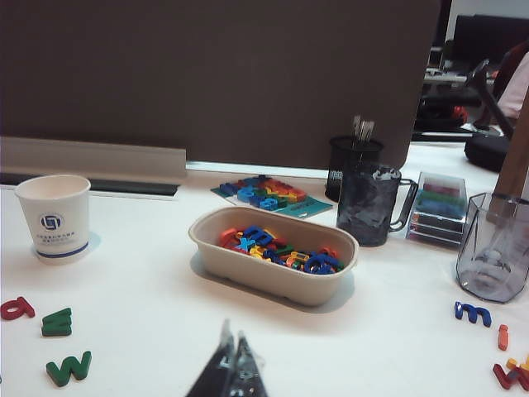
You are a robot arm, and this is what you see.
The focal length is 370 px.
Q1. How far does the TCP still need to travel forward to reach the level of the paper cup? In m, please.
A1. 0.265

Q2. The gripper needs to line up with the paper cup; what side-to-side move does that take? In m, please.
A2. 0.219 to the left

